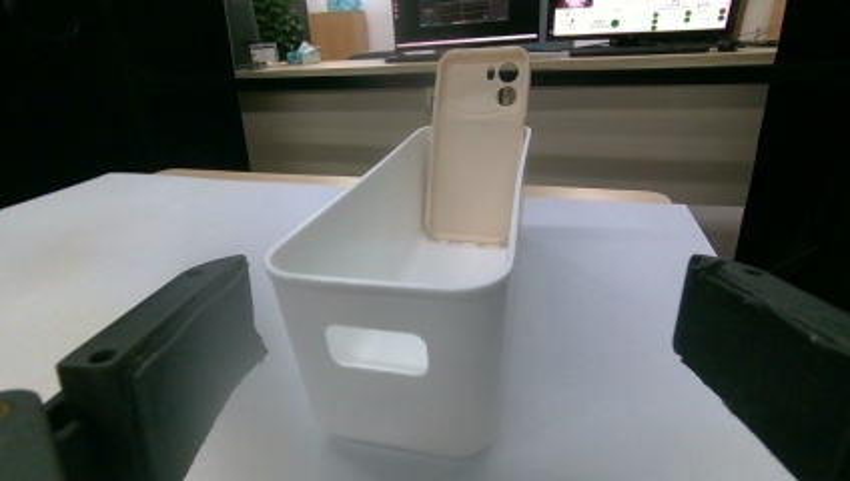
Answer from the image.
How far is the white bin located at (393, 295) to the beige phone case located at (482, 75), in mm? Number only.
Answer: 292
